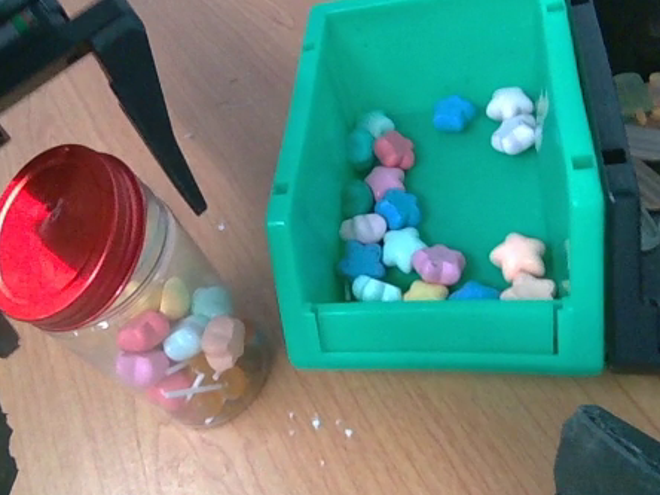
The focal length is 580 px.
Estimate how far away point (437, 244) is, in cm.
28.7
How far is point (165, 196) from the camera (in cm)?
37.7
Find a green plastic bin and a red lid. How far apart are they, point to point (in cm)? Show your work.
Green plastic bin: at (400, 51), depth ~ 31.0 cm
Red lid: at (69, 219), depth ~ 19.5 cm
Gap across the image ~ 16.2 cm
Depth gap = 31.0 - 19.5 = 11.5 cm
Straight-line distance = sqrt(gap across the image**2 + depth gap**2) = sqrt(16.2**2 + 11.5**2) = 19.9 cm
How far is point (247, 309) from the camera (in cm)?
30.6
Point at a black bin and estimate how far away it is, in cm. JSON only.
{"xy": [657, 3], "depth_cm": 26.7}
